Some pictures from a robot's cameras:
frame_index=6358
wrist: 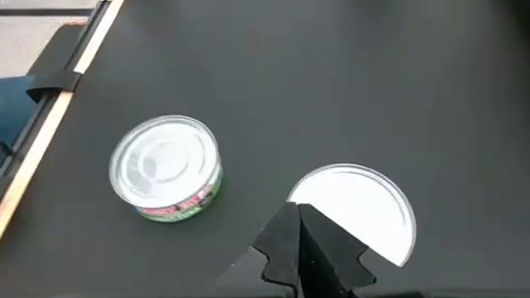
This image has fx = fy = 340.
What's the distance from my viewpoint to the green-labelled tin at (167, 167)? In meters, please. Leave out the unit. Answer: 0.266
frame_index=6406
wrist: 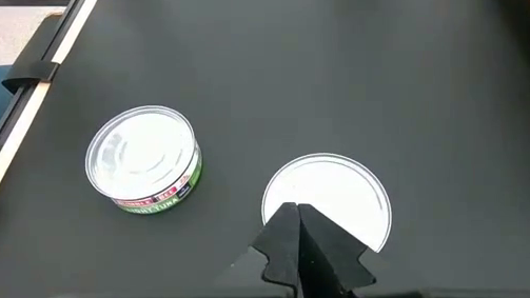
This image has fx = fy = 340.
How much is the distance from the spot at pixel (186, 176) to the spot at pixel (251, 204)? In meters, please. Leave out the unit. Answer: 0.055
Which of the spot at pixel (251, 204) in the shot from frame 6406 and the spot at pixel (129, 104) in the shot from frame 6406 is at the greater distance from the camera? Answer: spot at pixel (129, 104) in the shot from frame 6406
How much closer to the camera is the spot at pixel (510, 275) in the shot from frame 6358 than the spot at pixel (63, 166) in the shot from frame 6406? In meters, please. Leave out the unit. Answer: 0.071
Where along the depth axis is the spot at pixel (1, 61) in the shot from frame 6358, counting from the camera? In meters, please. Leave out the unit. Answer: 1.727
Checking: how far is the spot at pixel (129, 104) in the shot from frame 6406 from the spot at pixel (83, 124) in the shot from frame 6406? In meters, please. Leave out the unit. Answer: 0.046
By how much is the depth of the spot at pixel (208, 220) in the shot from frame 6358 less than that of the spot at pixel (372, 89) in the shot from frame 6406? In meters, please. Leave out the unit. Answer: 0.051
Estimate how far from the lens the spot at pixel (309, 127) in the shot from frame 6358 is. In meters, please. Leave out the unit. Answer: 0.316
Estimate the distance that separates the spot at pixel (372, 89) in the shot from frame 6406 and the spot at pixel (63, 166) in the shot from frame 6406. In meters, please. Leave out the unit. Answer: 0.291
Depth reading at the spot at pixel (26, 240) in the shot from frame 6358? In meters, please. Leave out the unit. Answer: 0.277
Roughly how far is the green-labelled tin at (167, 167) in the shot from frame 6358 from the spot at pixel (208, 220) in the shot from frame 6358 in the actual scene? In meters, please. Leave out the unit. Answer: 0.054
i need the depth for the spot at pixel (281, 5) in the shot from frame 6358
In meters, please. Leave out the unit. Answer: 0.424
